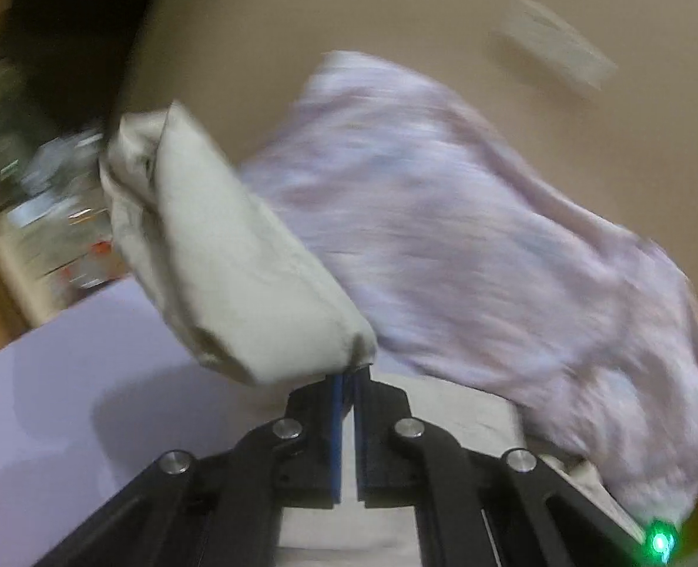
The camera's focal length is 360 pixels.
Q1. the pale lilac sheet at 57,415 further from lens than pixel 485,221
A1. No.

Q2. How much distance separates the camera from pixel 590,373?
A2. Approximately 48.0 cm.

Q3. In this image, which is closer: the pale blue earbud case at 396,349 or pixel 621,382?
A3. No pale blue earbud case in view.

